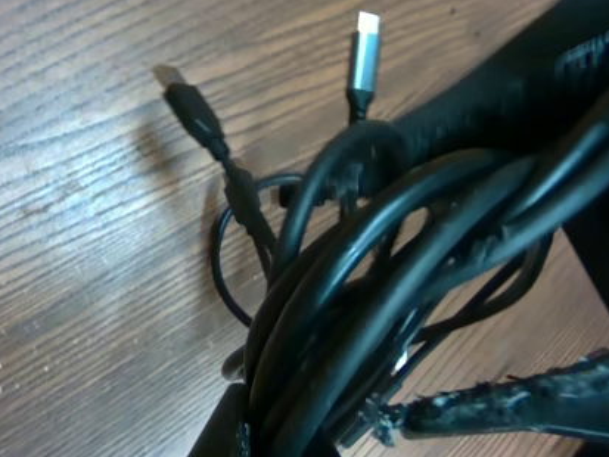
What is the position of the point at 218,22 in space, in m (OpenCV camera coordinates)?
(-0.048, -0.115, 0.268)

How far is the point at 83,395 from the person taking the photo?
0.711ft

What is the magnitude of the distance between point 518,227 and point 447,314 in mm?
247

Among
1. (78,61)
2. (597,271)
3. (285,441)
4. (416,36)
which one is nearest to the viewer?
(285,441)

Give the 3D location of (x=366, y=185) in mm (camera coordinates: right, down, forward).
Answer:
(15, -11, 119)

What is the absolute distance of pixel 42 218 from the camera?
216 mm

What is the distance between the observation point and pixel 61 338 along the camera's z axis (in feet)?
0.70

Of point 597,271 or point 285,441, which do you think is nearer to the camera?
point 285,441

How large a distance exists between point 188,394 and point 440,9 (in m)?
0.30

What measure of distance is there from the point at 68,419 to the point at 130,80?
16.9cm

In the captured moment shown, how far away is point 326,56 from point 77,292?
0.20 m

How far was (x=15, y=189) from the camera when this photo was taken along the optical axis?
0.697 ft

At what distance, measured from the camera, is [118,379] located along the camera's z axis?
0.23m

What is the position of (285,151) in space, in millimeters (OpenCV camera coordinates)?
(-12, -45, 279)

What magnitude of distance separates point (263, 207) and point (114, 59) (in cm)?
10.8

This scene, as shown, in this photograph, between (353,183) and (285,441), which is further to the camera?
(353,183)

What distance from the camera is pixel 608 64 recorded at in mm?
109

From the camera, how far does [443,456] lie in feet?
1.02

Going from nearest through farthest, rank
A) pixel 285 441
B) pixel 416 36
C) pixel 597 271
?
pixel 285 441 → pixel 597 271 → pixel 416 36

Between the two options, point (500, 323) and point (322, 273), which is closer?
point (322, 273)

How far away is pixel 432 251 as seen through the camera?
8.2 cm

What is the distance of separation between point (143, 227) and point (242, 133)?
76 millimetres

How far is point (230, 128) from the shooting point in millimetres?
265
